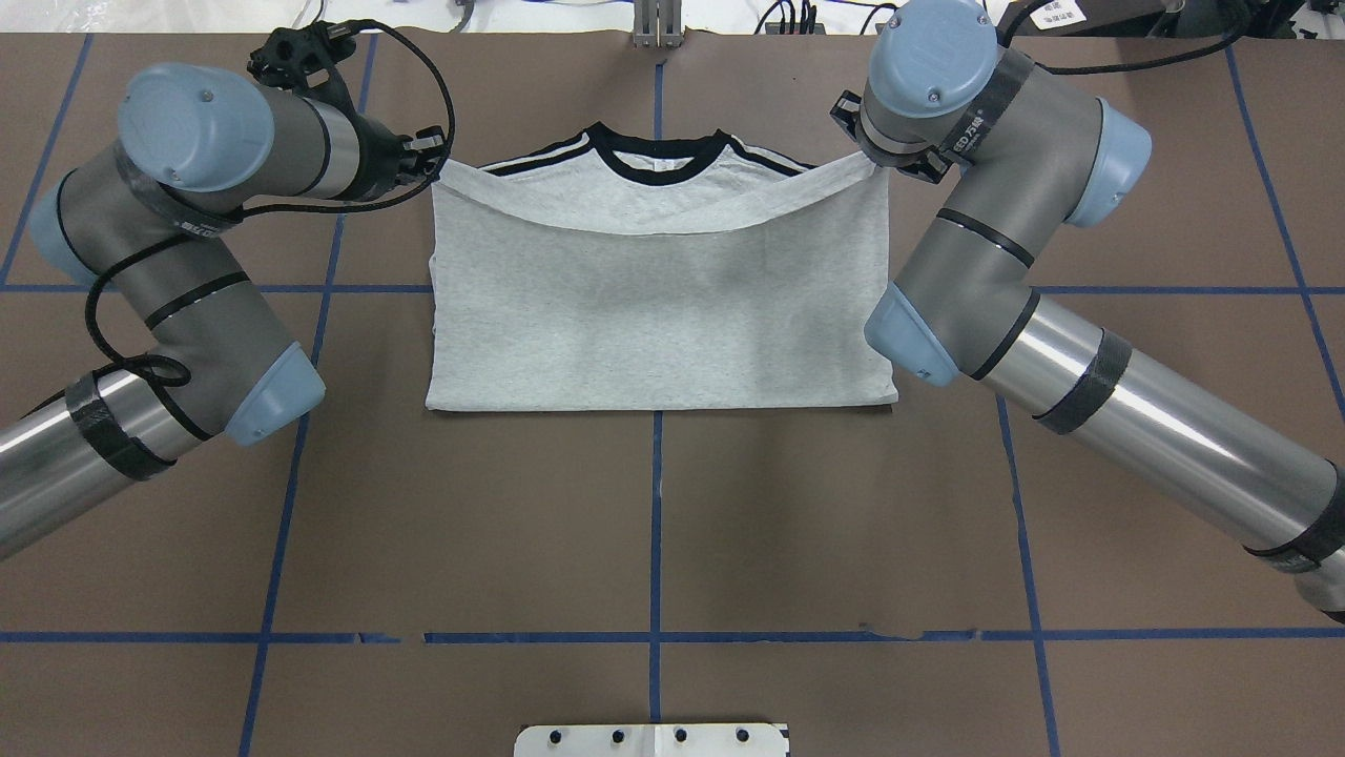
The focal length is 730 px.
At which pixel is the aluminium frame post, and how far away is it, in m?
(657, 23), 0.989 m
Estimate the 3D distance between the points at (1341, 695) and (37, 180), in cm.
160.7
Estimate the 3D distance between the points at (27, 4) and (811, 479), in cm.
143.6
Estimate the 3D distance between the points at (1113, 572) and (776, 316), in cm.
45.8
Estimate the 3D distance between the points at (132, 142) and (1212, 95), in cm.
124.0
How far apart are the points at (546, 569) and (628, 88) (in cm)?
64.9
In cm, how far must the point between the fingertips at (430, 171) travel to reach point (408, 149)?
11.6
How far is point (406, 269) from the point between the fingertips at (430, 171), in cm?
16.8
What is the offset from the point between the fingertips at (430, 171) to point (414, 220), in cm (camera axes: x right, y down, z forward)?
-7.3, 1.7, 15.9
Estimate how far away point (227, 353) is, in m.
0.515
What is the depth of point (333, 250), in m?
0.912
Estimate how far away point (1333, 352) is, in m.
0.883
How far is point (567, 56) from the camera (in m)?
1.027
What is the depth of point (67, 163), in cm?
94.7
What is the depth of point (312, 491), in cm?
80.9
